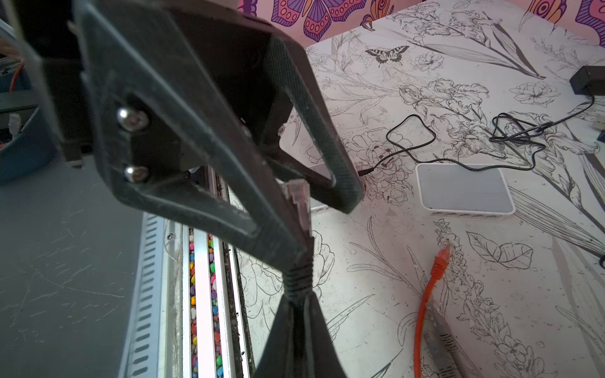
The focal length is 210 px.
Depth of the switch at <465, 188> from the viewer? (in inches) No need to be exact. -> Roughly 11 inches.
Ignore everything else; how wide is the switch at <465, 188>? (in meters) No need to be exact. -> Roughly 0.06 meters.
